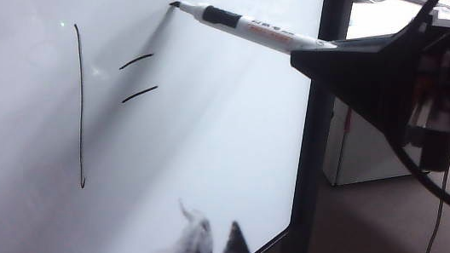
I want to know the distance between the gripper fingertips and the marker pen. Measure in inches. roughly 7.2 inches
